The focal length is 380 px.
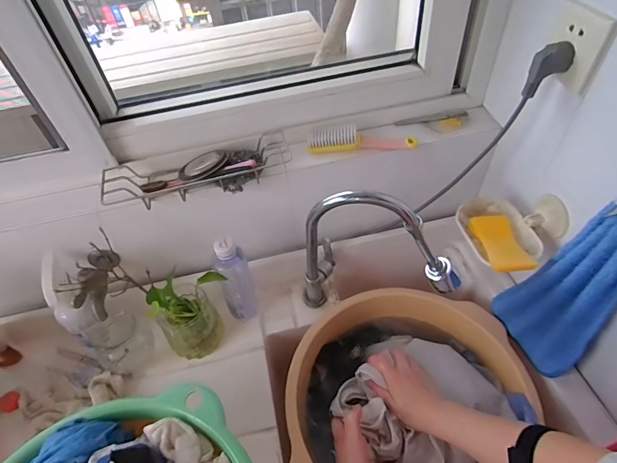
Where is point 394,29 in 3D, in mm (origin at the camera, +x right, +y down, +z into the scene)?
(183, -432, 806)

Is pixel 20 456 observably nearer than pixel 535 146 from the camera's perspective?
Yes

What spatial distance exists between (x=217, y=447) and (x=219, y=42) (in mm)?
963

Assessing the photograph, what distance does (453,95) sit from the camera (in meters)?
0.685

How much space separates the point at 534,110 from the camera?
571 millimetres

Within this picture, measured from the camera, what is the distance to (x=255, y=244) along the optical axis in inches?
30.28

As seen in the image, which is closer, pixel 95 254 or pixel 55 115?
pixel 55 115

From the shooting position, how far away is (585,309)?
20.38 inches

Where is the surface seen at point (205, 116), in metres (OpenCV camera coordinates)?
(-0.175, -0.195, 0.641)

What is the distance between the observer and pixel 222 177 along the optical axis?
0.571 meters

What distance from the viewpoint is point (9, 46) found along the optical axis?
45.8 centimetres

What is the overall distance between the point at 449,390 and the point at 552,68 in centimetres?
48.1

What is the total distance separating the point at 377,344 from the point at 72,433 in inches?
19.74

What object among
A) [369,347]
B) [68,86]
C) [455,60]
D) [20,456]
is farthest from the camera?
[369,347]

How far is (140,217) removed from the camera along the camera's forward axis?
2.236ft

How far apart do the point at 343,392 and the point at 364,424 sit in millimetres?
59

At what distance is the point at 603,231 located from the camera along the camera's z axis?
0.464 meters

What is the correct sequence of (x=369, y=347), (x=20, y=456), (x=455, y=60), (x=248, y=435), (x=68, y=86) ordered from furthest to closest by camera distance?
(x=369, y=347) → (x=455, y=60) → (x=248, y=435) → (x=68, y=86) → (x=20, y=456)

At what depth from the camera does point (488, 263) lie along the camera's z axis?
0.561 metres

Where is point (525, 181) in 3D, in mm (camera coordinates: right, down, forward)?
(367, -84, 637)

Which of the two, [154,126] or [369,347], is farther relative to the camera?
[369,347]

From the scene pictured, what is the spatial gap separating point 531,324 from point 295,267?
421 millimetres

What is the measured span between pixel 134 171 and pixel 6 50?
21.6 cm
